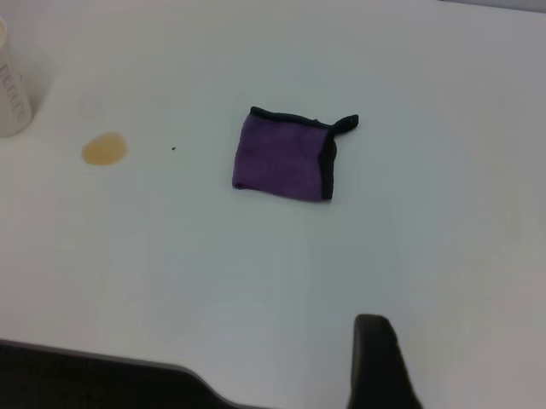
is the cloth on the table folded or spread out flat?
it looks folded into a small, roughly square shape, with one end sticking out at a corner.

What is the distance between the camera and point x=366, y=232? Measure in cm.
Approximately 54.4 cm.

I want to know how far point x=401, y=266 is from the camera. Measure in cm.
Approximately 52.4 cm.

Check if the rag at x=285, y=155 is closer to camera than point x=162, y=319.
No.

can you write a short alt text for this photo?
a small purple cloth with black edging lies on a white table, with black gripper parts at the bottom of the frame.

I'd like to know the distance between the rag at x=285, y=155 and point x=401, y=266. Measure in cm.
Approximately 17.6 cm.

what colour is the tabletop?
the tabletop is white.

